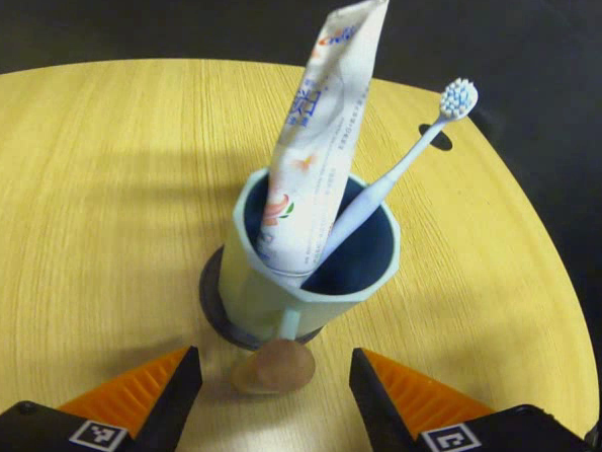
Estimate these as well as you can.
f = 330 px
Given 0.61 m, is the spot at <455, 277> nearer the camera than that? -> yes
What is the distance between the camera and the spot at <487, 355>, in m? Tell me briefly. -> From where the picture was taken, the spot at <487, 355> is about 0.251 m away.
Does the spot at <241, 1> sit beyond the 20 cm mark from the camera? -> yes
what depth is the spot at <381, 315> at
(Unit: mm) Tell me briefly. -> In this image, the depth of the spot at <381, 315> is roughly 263 mm.
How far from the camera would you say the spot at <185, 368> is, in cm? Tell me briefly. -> The z-distance from the camera to the spot at <185, 368> is 11.7 cm.
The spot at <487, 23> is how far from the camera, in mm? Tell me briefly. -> The spot at <487, 23> is at a depth of 345 mm.
